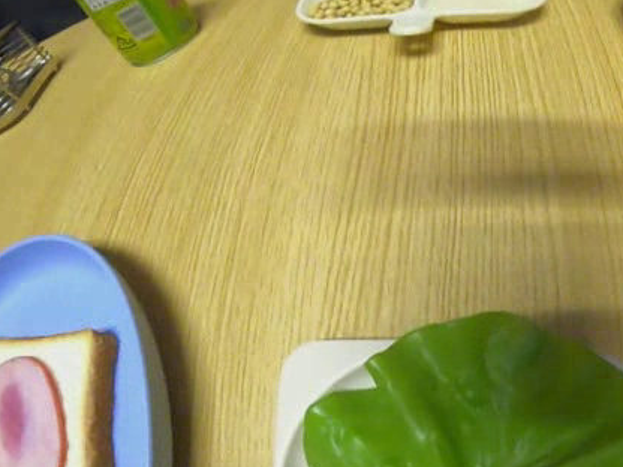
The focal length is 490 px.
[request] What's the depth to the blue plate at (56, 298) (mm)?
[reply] 238
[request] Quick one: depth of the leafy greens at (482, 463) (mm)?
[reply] 123
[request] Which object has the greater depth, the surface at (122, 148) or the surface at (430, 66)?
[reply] surface at (122, 148)
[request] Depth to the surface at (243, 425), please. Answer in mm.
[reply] 181
